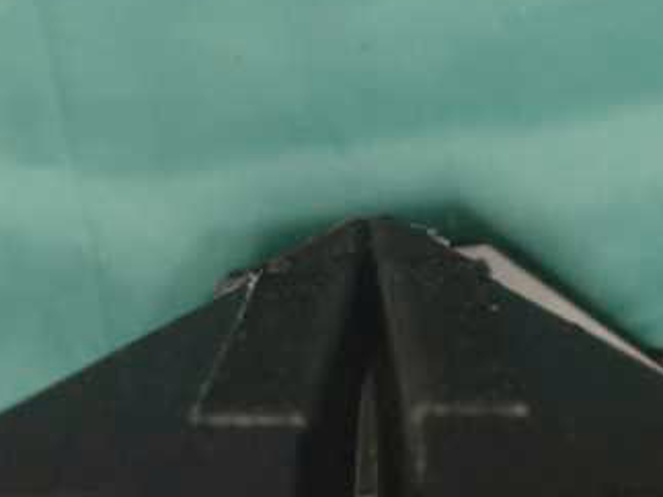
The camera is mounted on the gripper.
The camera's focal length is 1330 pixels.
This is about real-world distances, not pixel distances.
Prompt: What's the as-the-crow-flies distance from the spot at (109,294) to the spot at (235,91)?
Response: 8.4 centimetres.

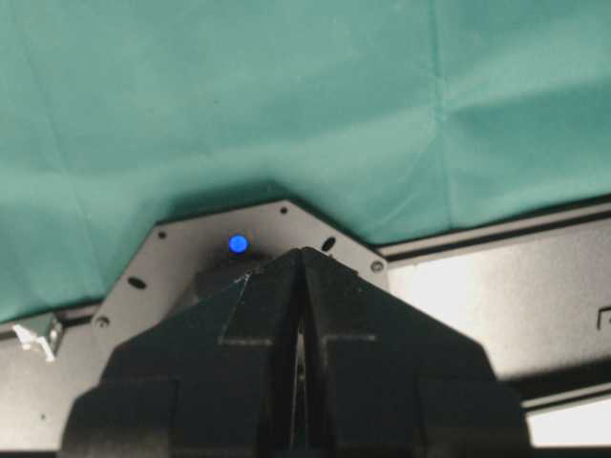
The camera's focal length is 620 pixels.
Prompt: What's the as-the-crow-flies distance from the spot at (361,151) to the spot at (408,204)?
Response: 4.9 centimetres.

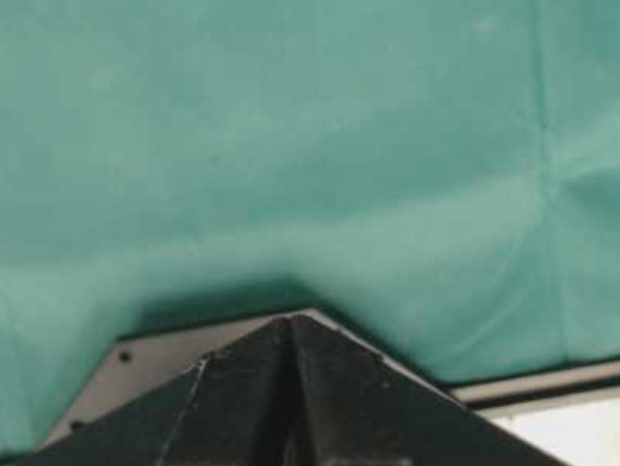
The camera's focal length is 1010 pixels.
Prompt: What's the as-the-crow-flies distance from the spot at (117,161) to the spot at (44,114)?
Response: 3.4 centimetres.

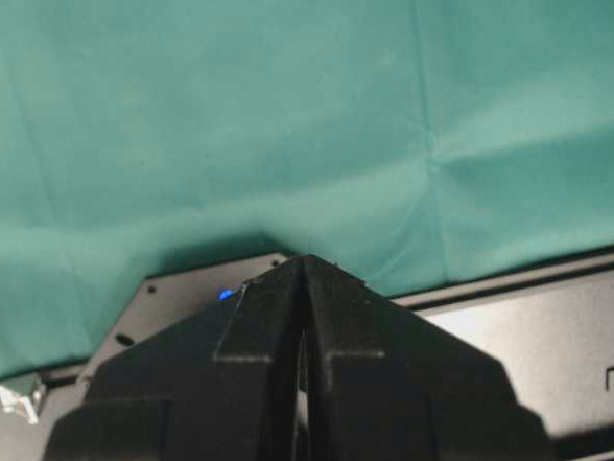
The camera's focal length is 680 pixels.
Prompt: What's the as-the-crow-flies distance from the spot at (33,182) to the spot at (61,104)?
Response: 5.1 centimetres.

